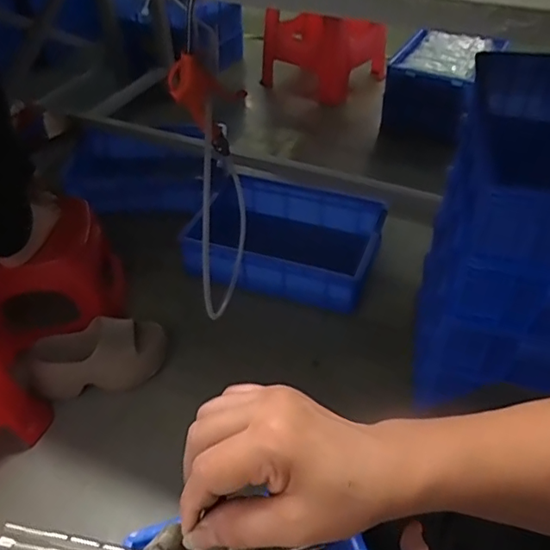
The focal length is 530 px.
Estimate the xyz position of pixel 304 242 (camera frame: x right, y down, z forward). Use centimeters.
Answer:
(8.1, -8.8, 146.1)

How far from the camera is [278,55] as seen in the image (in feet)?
6.560

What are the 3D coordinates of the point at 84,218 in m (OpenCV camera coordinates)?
(-0.379, -0.113, 1.066)

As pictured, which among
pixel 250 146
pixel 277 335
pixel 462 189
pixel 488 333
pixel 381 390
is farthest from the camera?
pixel 250 146

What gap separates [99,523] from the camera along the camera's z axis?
0.857m

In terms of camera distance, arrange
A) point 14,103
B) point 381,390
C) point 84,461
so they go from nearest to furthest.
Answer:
point 84,461 → point 381,390 → point 14,103

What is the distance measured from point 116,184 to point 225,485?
4.282 feet

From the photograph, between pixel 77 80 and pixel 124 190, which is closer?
pixel 124 190

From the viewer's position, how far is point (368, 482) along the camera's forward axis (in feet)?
0.884

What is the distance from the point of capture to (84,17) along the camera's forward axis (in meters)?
1.698

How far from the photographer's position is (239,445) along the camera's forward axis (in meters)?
0.268

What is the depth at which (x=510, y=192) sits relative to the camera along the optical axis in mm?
541

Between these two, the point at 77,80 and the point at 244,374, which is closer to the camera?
the point at 244,374

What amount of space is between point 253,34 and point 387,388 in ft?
5.557

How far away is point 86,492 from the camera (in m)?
0.859

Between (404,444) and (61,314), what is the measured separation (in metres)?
0.823

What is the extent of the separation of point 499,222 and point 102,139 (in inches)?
47.99

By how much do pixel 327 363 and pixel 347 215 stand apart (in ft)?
1.440

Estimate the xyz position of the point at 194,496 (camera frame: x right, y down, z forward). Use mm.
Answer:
(-41, 113, 272)

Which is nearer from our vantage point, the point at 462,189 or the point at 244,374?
the point at 462,189

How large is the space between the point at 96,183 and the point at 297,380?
82.0cm

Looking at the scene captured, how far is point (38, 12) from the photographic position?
1587 mm

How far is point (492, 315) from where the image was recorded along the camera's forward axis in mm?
650
